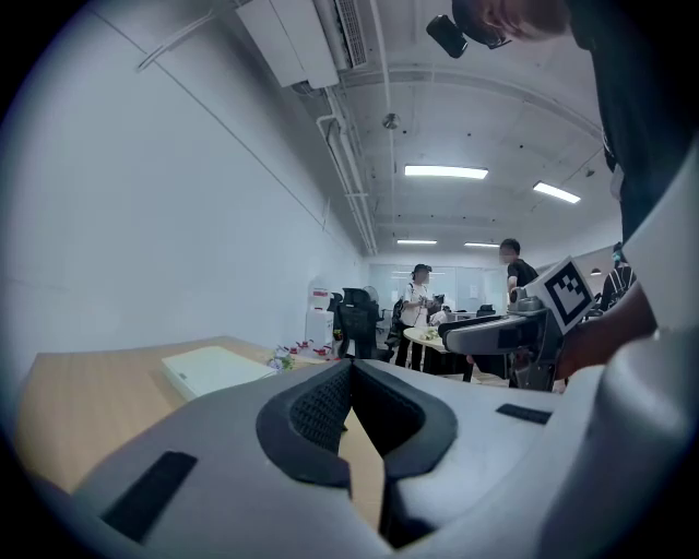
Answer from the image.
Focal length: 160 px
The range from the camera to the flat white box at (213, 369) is 36 centimetres.
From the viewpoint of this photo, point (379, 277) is 523 centimetres away.
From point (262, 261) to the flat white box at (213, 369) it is 107 centimetres.
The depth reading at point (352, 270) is 442 centimetres.
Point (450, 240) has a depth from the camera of 483 centimetres.
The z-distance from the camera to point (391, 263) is 520 centimetres.
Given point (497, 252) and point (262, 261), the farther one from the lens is point (497, 252).
